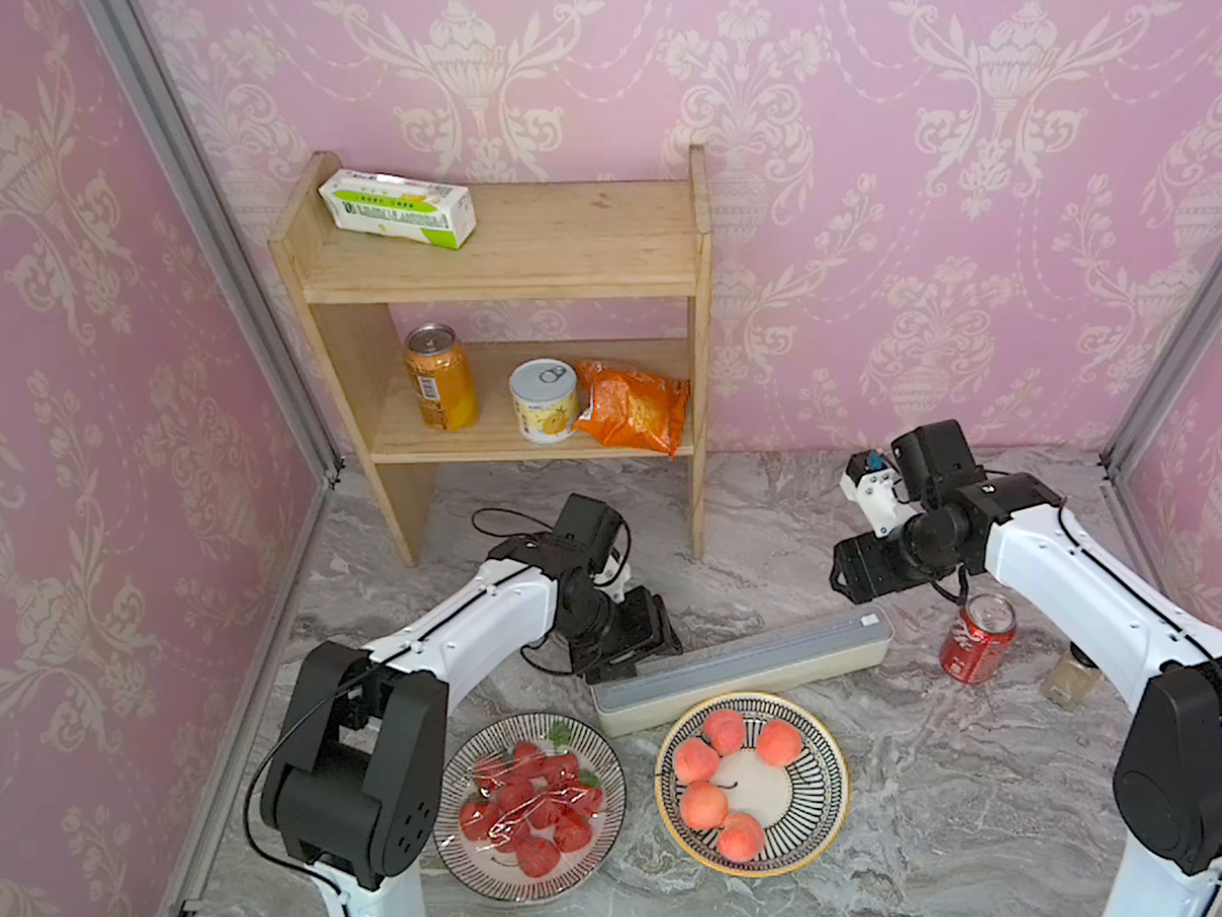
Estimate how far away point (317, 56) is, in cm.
83.7
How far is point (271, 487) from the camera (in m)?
1.123
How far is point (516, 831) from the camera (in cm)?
84.0
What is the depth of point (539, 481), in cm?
121.2
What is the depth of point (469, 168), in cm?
92.4
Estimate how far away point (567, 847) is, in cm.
84.7
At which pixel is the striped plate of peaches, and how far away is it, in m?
(752, 785), 0.906 m
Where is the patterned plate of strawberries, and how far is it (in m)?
(544, 808), 0.852 m
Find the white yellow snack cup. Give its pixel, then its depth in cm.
(544, 389), 92.5 cm
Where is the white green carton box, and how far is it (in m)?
(444, 213), 0.790 m
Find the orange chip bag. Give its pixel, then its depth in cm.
(622, 410), 92.2 cm
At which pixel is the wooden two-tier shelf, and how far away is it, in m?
(613, 241), 0.834 m
